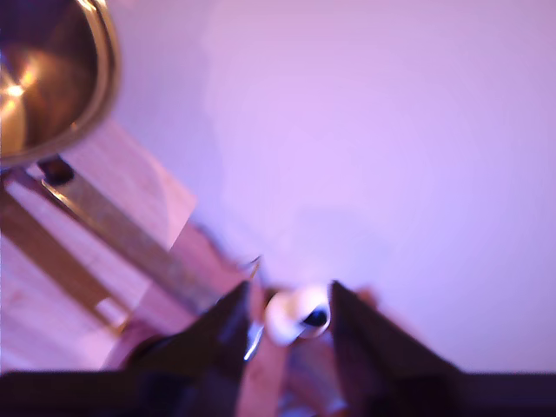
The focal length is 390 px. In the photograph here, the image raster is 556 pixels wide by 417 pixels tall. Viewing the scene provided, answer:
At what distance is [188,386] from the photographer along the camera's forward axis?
2.88 inches

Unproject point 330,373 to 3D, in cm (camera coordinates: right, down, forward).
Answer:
(9.7, 34.0, 81.4)

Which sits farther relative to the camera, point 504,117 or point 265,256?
point 265,256

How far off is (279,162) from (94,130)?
326mm

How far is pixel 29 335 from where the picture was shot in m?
0.291

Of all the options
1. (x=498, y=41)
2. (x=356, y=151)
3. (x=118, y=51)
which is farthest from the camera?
(x=356, y=151)

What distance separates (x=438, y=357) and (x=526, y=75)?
459 mm

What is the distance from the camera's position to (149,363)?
0.268 ft

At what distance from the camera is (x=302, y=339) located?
29.47 inches

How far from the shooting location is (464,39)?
16.66 inches

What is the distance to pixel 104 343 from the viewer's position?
32.9 cm

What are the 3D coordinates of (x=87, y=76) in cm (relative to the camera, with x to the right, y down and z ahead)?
(-14.7, -9.9, 29.9)

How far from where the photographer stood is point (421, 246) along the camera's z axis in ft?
2.041

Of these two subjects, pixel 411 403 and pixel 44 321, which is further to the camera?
pixel 44 321

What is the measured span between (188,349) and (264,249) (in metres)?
0.598

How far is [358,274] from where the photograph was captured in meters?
0.687

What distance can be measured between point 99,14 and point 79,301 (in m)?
0.227

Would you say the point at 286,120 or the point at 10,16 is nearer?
the point at 10,16

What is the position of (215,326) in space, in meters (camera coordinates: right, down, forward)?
(-0.017, 0.029, 0.097)

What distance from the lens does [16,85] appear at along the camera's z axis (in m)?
0.340

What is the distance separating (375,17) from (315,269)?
419 mm

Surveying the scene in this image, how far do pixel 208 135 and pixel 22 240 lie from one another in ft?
0.947

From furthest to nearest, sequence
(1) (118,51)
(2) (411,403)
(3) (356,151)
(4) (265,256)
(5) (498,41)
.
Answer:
(4) (265,256) → (3) (356,151) → (5) (498,41) → (1) (118,51) → (2) (411,403)
